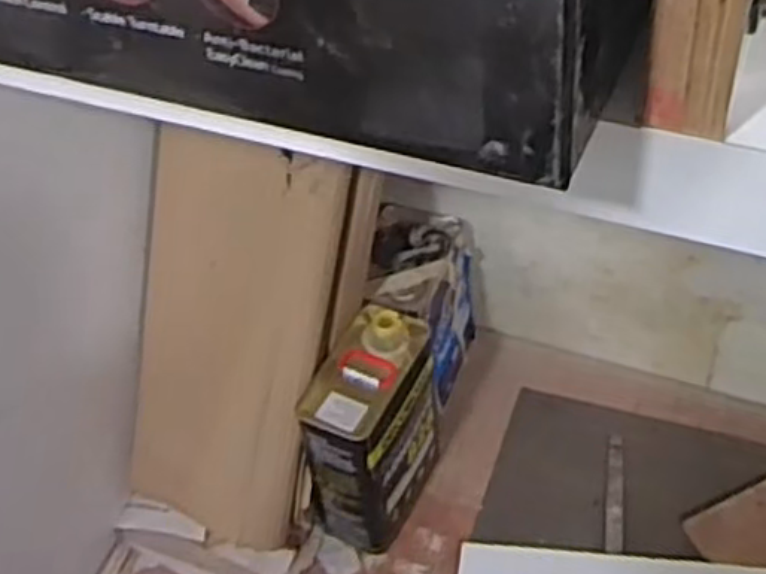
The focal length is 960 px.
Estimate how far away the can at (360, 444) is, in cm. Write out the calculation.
Opposite edges: (359, 311), (384, 552)
Physical size ≈ 28.2 cm
Size in pixels = √((384 - 359)² + (552 - 311)²) = 242 px
Distance = focal length · physical size / size in pixels = 960 · 28.2 / 242 = 111.9 cm
